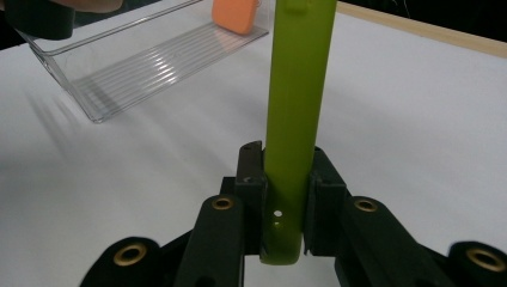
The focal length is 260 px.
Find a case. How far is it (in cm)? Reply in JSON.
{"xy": [297, 107], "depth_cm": 7.3}
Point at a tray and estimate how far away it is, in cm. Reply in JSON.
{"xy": [130, 66], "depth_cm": 31.9}
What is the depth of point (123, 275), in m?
0.05
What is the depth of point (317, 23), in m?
0.07
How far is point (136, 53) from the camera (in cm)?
32.2
